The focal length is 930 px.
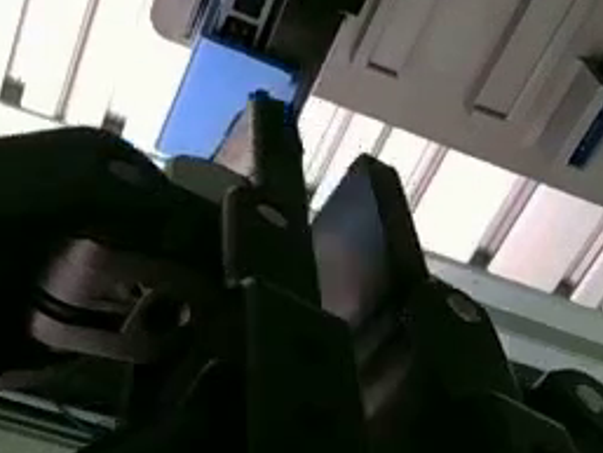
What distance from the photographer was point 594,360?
1.359 ft

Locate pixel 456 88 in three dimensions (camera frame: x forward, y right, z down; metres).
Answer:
(0.338, 0.055, -0.049)

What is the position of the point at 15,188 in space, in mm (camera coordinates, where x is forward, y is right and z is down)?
(102, -32, -4)

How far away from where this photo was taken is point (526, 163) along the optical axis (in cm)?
35.5

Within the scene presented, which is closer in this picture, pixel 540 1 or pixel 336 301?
pixel 336 301

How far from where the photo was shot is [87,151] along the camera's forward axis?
11.4 centimetres

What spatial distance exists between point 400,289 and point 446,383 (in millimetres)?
21

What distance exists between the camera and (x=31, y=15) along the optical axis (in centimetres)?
33.1

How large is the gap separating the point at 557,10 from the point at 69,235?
0.250 meters

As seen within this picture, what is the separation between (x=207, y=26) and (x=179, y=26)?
15.0 cm

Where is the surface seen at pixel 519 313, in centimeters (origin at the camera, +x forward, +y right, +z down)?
(40.1, 9.2, 3.7)

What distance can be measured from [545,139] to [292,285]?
9.74 inches

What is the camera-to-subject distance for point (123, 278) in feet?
0.360

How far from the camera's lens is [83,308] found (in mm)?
111

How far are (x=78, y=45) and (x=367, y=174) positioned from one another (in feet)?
0.705

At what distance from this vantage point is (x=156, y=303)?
0.374 ft

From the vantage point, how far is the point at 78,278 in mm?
108

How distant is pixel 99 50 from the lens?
339 mm

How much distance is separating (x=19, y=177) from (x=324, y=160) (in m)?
0.264
